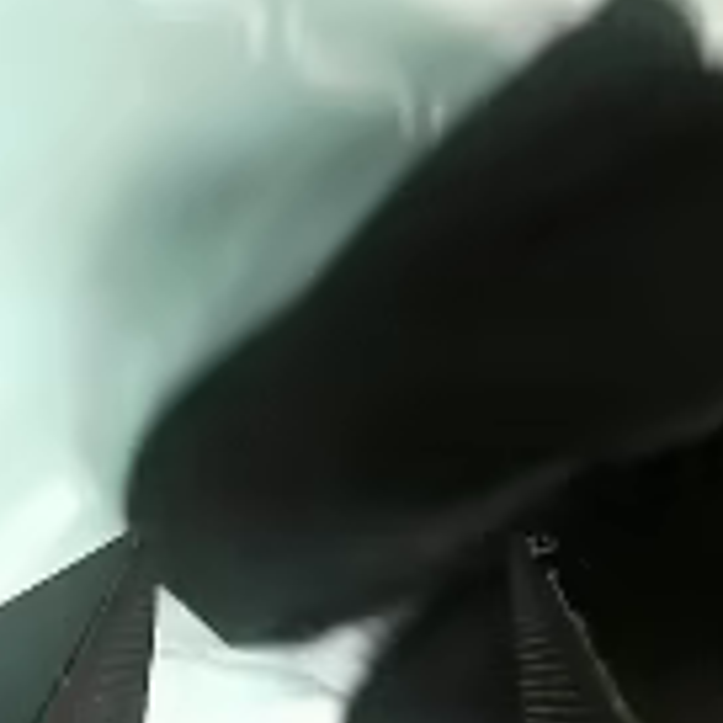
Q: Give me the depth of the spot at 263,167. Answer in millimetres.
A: Its depth is about 220 mm.
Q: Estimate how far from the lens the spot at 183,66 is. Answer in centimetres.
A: Depth: 20.4 cm.
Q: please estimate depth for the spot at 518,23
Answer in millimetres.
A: I'd estimate 241 mm.
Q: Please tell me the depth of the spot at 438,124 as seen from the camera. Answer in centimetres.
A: 23.9 cm or so.
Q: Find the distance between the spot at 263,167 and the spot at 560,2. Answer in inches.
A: ~2.8 in
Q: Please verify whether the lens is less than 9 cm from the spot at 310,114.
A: Nope.
